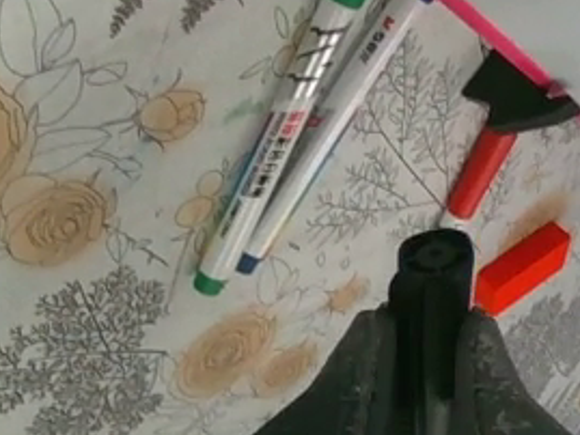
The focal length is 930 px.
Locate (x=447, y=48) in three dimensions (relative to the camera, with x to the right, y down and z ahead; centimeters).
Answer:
(5.2, -5.5, 29.8)

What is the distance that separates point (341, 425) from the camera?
0.09 meters

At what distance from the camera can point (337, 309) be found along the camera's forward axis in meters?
0.36

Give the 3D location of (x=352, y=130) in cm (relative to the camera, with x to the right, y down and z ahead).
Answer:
(2.1, -2.8, 29.5)

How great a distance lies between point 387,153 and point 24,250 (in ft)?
0.41

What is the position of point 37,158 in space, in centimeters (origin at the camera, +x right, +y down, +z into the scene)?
(-5.8, -1.4, 22.9)

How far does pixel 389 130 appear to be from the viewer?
306mm

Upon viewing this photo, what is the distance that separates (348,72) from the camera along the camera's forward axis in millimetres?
268

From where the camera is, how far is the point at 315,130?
274 millimetres

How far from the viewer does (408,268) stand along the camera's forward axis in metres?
0.13

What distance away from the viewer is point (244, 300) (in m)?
0.32

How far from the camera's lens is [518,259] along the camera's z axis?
0.42 meters

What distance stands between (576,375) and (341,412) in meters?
0.59

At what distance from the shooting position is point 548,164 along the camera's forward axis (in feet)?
1.30

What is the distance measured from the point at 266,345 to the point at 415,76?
11.6 cm

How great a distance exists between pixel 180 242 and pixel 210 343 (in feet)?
0.19

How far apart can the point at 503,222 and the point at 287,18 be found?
0.20 m
